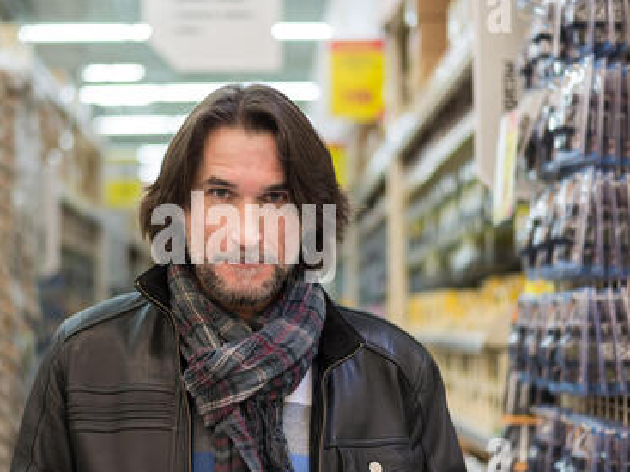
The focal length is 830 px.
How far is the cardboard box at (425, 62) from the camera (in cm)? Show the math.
Endpoints: (417, 25), (417, 91)
Real span: about 29.5 cm
Span in pixels = 91 - 25 = 66 px
Depth = focal length * real span / span in pixels = 830 * 29.5 / 66 = 371.0 cm
